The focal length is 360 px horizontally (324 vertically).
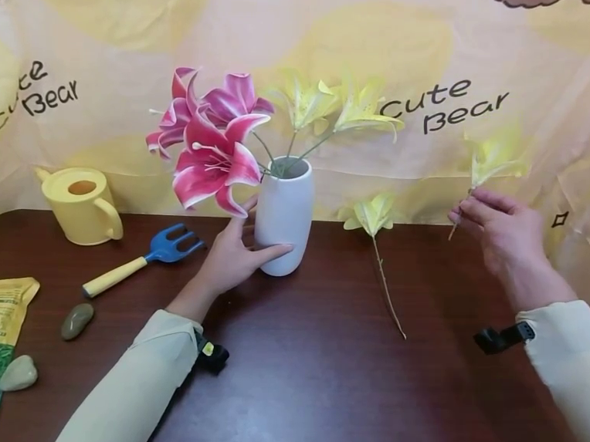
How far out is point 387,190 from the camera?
67.6 centimetres

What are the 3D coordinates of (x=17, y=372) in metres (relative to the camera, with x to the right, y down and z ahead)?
(-0.351, 0.212, 0.437)

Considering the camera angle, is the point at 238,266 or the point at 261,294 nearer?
the point at 238,266

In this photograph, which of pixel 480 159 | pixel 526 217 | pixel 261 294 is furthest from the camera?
pixel 261 294

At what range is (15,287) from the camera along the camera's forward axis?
1.728 ft

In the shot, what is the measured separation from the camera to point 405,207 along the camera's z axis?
2.356ft

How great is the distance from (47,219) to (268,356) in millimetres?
514

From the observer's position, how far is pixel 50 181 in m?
0.57

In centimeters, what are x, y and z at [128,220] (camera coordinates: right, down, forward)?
(-32.7, -0.1, 69.8)

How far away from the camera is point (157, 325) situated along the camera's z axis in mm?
427

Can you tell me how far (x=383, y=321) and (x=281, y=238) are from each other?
222mm

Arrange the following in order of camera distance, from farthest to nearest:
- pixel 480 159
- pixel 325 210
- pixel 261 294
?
1. pixel 325 210
2. pixel 261 294
3. pixel 480 159

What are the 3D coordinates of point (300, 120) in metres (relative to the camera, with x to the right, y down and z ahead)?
(0.007, -0.148, 0.489)

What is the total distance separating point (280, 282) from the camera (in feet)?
2.05

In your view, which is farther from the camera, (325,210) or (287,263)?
(325,210)

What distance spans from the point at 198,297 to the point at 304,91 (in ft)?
1.07

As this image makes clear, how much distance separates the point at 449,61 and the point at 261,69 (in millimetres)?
251

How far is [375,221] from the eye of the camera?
666 millimetres

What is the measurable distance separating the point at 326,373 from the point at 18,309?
0.46m

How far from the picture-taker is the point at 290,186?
1.534 feet

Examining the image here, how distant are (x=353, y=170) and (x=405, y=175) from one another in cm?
9.4

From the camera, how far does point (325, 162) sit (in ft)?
2.07
